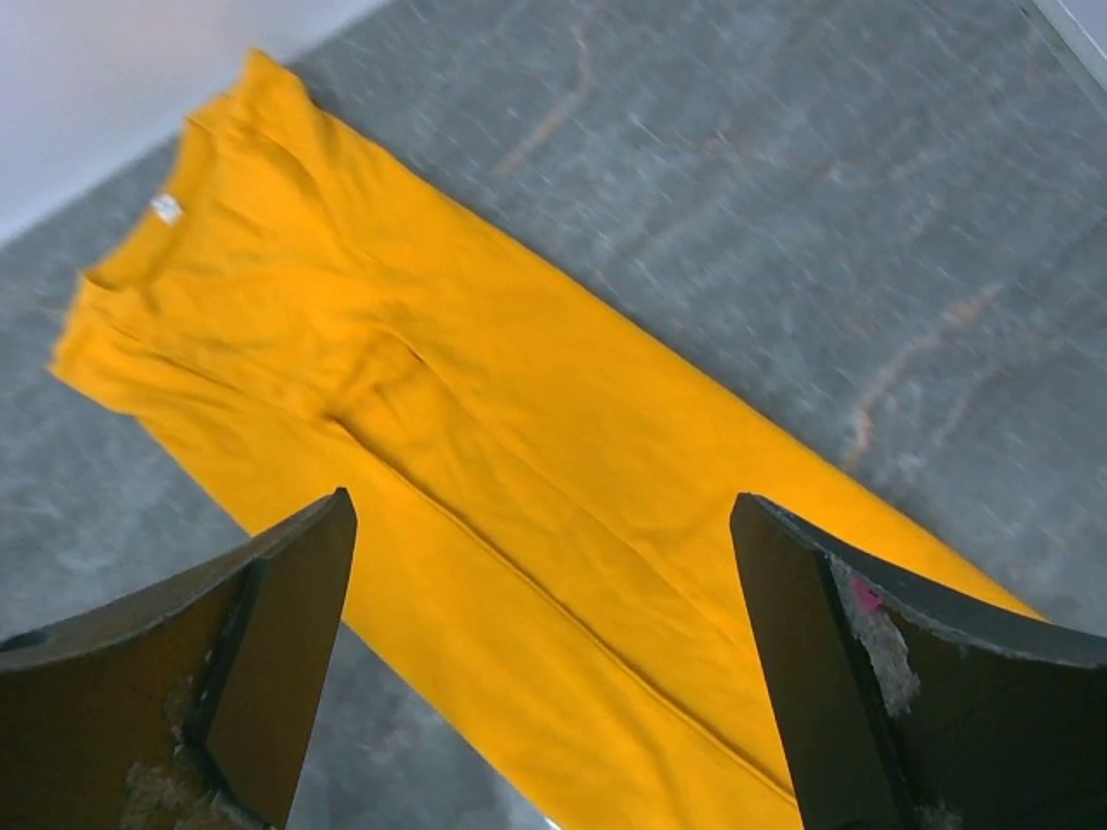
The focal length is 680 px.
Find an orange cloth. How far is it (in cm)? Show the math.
Position in the image: (320, 329)
Edge pixels: (388, 662), (631, 325)
Apparent span = √((631 - 388)² + (662 - 325)²) = 415 px
True span ≈ 23.5 cm
Depth = focal length × true span / apparent span = 680 × 23.5 / 415 = 38.5 cm
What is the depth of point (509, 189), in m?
0.419
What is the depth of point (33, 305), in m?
0.504
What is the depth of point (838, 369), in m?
0.352
